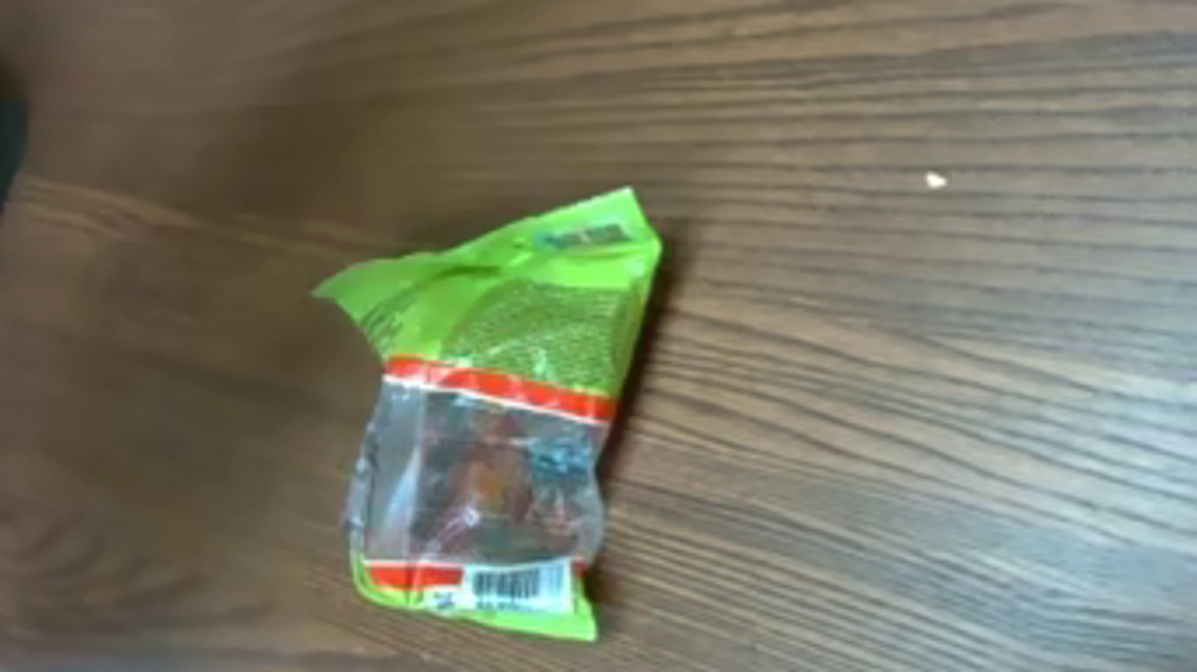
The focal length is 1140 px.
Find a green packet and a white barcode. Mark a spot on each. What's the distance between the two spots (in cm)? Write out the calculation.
Green packet: pixel (495, 320), depth ≈ 41.6 cm
White barcode: pixel (526, 589), depth ≈ 41.1 cm
Difference in the image plane ≈ 9.9 cm
Depth difference = 41.6 − 41.1 = 0.5 cm
Distance = √(difference in the image plane² + depth difference²) = √(9.9² + 0.5²) = 9.9 cm
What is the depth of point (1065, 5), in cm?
38.5
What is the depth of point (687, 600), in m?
0.41
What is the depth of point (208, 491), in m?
0.51
